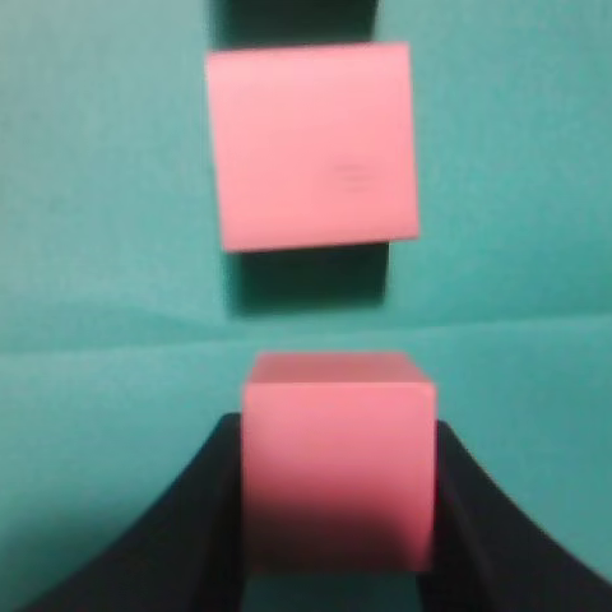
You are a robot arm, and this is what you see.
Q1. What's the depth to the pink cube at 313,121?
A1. 8.9cm

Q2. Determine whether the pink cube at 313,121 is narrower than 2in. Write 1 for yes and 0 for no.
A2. 1

